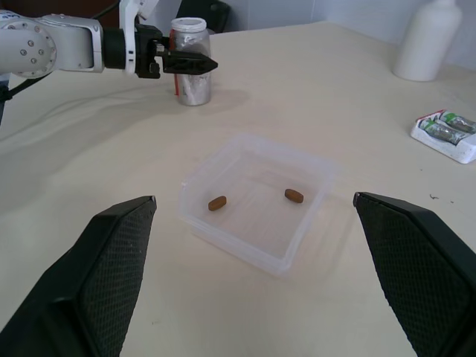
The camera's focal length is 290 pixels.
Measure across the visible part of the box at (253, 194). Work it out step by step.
Physical span ≈ 12.3 cm
Edges: (198, 166), (310, 223)
Apparent span = √((310 - 198)² + (223 - 166)²) = 126 px
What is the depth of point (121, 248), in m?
0.072
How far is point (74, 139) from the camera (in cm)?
35.4
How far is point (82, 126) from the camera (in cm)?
37.5
